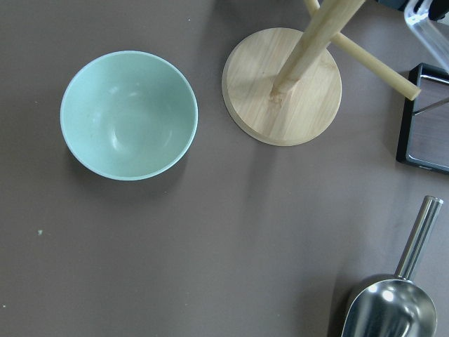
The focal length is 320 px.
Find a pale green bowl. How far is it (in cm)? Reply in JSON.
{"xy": [128, 115], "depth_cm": 37.0}
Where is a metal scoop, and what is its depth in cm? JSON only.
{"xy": [393, 309], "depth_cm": 34.8}
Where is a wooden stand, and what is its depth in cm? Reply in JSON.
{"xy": [281, 86], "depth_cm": 37.8}
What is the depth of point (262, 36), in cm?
40.2
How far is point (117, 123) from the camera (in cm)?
36.8
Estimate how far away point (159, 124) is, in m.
0.37
